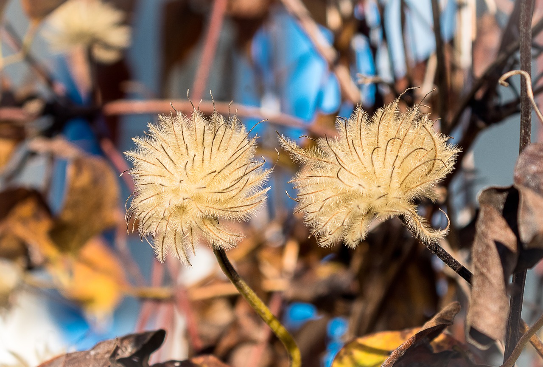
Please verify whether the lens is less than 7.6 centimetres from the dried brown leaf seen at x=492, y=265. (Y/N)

N

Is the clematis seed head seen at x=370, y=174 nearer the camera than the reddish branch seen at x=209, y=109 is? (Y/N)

Y

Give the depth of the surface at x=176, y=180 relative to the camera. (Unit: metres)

0.180 metres

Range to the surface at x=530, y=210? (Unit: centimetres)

16.6 centimetres

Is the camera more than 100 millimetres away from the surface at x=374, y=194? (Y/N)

Y

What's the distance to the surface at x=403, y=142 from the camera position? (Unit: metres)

0.180 metres

